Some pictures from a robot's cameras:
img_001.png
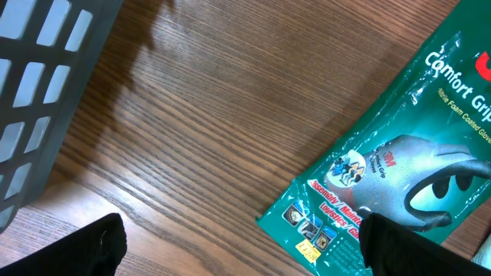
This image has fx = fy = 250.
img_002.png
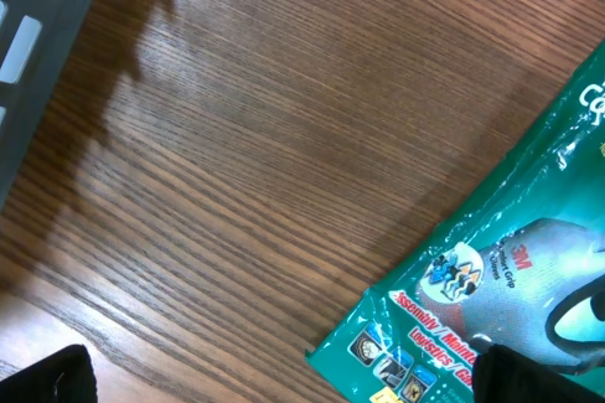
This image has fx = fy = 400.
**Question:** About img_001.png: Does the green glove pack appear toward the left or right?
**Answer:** right

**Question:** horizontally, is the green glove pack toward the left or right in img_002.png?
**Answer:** right

